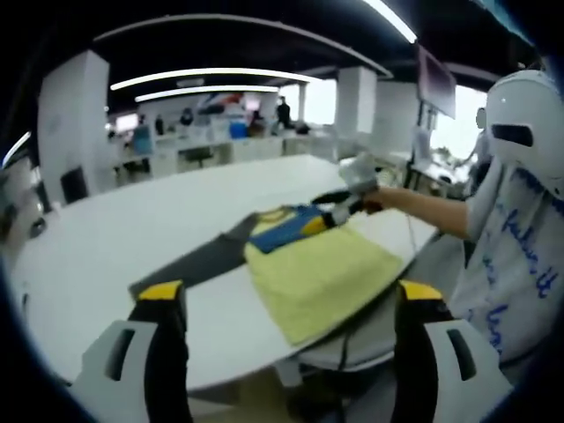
From the camera, how far is the point at [218, 93] (inches)? Digits only. Answer: 215.8
Need depth of the point at [229, 232] from the camera. I need it in inches. Digits only. Answer: 21.6
What's the distance from my viewpoint to the point at [215, 155] (inches)? Digits only. Answer: 134.5
What's the distance to the point at [348, 240] from the camera position (inches)? Digits only. Answer: 21.1
Estimate the camera's range to the point at [193, 230]. I need it in inches. Digits only. Answer: 21.4
Which one's further back, the point at [213, 59] or the point at [352, 222]? Answer: point at [213, 59]
